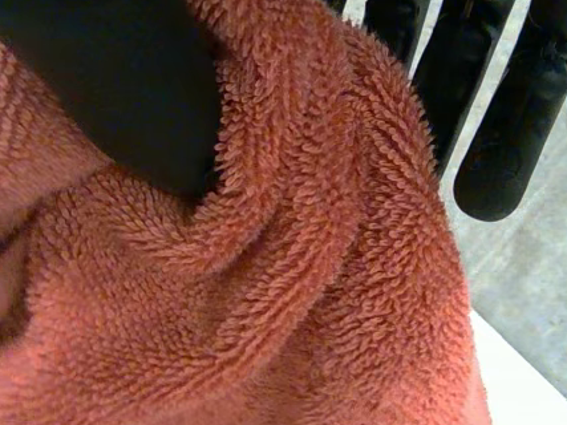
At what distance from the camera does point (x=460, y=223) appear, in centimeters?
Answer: Its depth is about 66.3 cm.
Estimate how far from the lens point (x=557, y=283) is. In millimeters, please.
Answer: Roughly 582 mm.
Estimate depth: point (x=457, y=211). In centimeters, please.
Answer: 66.5 cm from the camera.
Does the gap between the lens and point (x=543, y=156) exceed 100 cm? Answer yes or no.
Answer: No
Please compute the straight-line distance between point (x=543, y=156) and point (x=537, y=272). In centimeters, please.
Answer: approx 13.8 cm
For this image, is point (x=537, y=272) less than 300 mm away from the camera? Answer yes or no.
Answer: No
